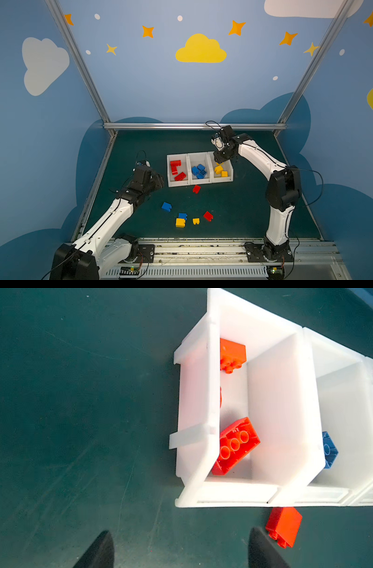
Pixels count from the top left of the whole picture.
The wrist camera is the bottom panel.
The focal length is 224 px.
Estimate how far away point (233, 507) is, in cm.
24.8
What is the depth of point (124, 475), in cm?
20.7
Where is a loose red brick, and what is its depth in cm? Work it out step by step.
Location: (284, 525)
Edge pixels: (268, 520), (298, 530)
Apparent size = √((298 − 268)² + (530 − 520)²) = 32 px
Actual size ≈ 3.7 cm
Depth = focal length × actual size / apparent size = 224 × 3.7 / 32 = 25.9 cm
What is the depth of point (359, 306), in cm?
49.3
